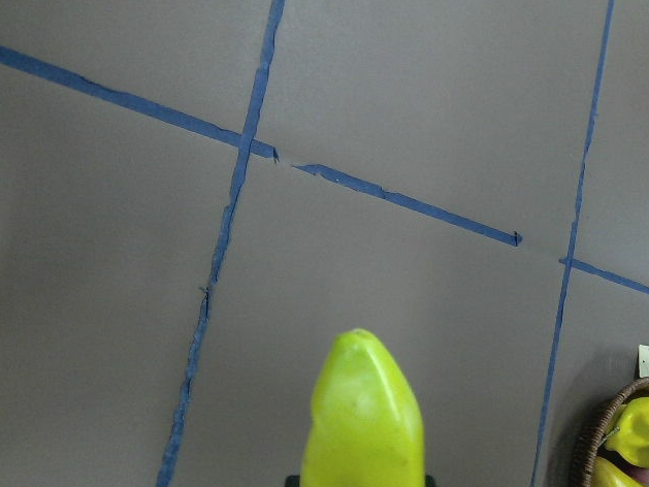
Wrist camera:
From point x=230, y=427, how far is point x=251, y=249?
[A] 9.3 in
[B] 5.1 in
B
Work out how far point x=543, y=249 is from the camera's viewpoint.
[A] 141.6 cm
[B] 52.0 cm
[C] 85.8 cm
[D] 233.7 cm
B
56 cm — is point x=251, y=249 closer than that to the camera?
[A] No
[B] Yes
B
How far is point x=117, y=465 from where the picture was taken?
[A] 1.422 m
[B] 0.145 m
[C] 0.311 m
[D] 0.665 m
C
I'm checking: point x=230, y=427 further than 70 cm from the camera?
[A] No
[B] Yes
A
